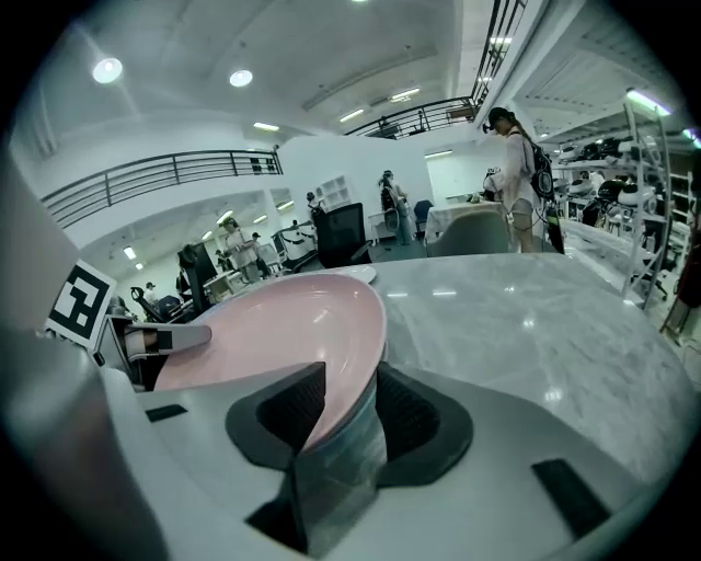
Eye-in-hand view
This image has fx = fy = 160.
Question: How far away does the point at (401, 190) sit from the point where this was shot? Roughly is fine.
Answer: 11 feet

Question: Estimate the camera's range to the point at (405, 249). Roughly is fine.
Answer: 10 feet

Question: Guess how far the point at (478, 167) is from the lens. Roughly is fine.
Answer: 13 feet

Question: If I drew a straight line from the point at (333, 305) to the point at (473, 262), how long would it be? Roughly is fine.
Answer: 1 foot

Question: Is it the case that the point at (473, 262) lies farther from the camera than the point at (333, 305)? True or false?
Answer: true

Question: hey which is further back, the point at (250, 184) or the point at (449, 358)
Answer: the point at (250, 184)

